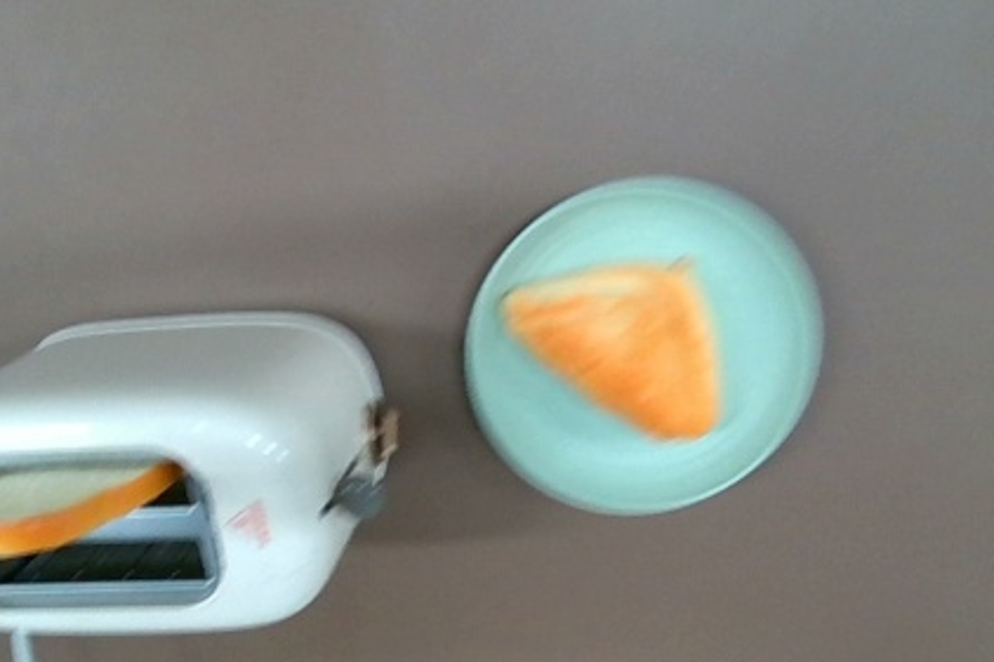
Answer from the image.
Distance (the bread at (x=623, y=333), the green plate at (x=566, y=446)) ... 3.8 inches
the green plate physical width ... 8.2 inches
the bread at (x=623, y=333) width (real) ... 3.9 inches
